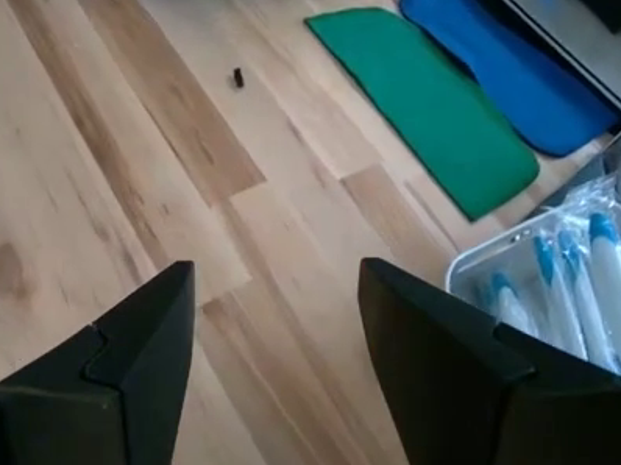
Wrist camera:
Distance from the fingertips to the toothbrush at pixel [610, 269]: 7.2 inches.
